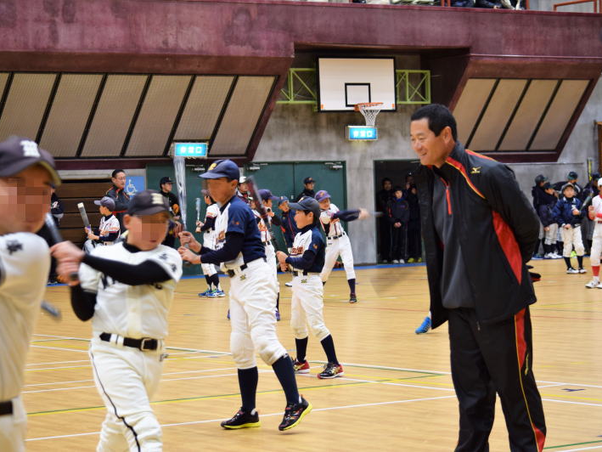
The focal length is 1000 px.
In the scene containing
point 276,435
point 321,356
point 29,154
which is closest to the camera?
point 29,154

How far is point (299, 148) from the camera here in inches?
1228

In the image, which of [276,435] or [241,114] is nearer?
[276,435]

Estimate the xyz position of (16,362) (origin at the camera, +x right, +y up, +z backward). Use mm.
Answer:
(-1037, -497, -3628)

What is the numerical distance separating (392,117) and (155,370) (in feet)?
89.7

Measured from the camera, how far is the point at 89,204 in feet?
92.8

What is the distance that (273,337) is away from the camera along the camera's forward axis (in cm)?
861

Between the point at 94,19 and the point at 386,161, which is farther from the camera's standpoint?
the point at 386,161

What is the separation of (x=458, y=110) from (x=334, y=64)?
4418 millimetres

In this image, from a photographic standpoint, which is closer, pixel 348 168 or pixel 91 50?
pixel 91 50

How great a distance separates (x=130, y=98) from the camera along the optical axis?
89.7 feet

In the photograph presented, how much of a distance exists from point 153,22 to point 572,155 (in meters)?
16.5

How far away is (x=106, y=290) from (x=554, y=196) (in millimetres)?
27572

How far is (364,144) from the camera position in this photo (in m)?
32.2

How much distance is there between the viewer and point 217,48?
27010mm

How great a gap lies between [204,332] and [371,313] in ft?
11.9

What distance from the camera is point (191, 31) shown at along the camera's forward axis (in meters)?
26.7

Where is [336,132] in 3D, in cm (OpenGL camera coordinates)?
(113, 296, -3167)

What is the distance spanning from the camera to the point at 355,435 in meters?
8.19

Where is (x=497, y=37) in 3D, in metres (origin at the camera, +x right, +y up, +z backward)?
(6.13, 5.85, -30.98)

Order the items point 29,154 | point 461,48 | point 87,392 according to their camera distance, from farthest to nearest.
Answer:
point 461,48 → point 87,392 → point 29,154

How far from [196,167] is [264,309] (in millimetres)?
21218

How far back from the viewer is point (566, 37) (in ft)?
106
